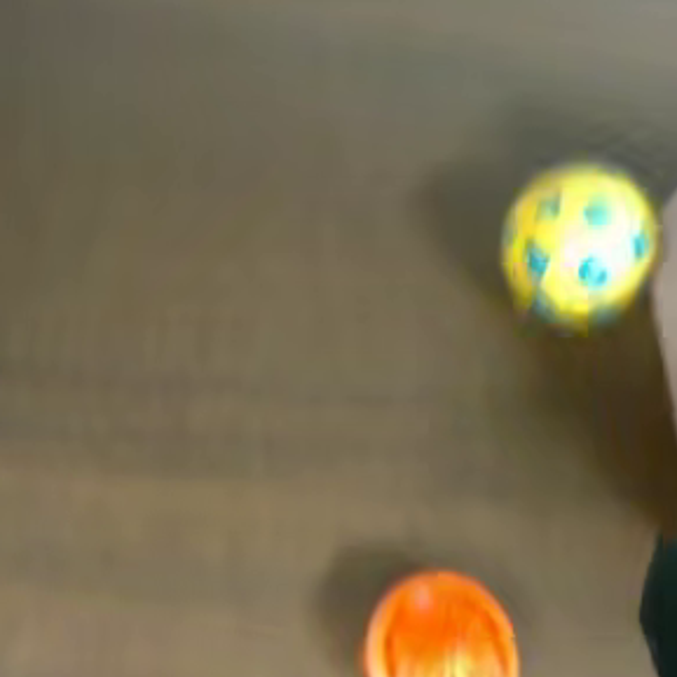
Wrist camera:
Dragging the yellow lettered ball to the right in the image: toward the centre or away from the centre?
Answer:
away from the centre
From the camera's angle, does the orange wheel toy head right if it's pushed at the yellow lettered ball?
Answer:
yes
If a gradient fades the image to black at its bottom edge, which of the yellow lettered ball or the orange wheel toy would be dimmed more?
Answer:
the orange wheel toy
